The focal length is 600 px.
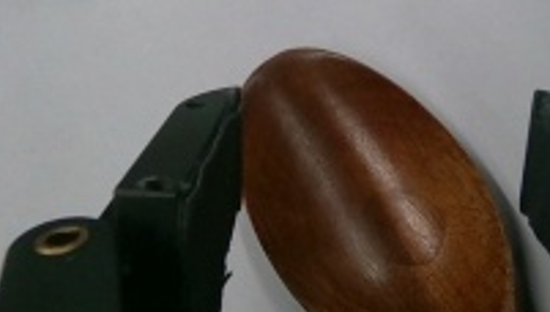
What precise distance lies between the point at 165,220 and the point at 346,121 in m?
0.04

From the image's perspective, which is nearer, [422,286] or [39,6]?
[422,286]

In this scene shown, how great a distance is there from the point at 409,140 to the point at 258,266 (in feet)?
0.15

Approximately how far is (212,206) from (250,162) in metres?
0.03

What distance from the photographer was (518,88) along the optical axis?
0.12 meters

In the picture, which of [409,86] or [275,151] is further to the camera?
[409,86]

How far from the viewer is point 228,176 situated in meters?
0.09

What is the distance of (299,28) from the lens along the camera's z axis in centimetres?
14.6

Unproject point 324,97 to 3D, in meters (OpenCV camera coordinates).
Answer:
(0.009, -0.010, 0.100)

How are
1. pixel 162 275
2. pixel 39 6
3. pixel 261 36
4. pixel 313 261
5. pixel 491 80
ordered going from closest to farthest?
pixel 162 275 → pixel 313 261 → pixel 491 80 → pixel 261 36 → pixel 39 6

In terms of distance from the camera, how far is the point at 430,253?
99mm

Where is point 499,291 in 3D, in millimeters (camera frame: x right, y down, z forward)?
(37, 22, 97)

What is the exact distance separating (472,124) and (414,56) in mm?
22

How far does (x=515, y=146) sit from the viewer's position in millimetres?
119

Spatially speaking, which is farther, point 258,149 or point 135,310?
point 258,149

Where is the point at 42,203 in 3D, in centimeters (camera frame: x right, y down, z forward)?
(-5.4, 1.1, 14.6)

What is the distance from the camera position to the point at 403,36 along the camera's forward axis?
0.448 ft

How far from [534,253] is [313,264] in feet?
0.14

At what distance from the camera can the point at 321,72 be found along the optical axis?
0.10 metres

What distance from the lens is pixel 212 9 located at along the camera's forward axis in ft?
0.51

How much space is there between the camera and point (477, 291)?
9.7 cm

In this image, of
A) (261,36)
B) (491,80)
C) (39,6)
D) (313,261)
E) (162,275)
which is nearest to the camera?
(162,275)
